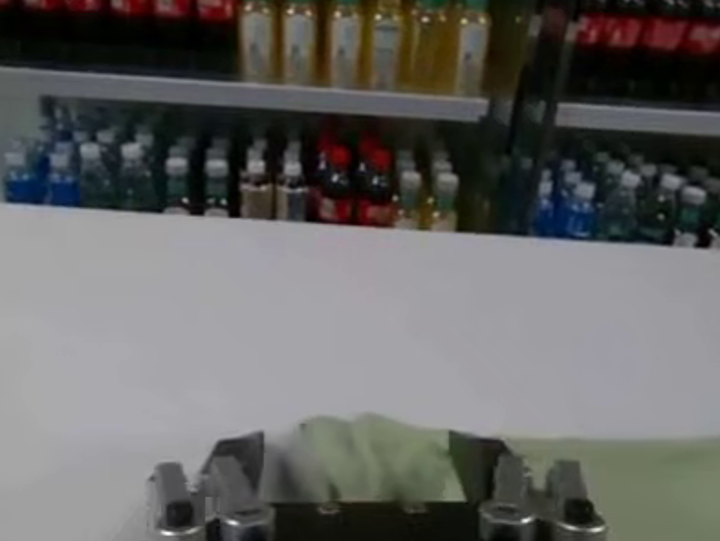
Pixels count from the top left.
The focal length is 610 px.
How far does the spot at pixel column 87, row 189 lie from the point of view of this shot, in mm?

approximately 1084 mm

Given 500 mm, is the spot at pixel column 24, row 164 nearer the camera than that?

no

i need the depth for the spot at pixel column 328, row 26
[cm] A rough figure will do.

approximately 103 cm

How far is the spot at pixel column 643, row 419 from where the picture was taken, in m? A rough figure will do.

approximately 0.27 m

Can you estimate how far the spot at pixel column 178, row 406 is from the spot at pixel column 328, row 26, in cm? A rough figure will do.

approximately 91 cm

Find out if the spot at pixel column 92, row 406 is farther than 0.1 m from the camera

yes

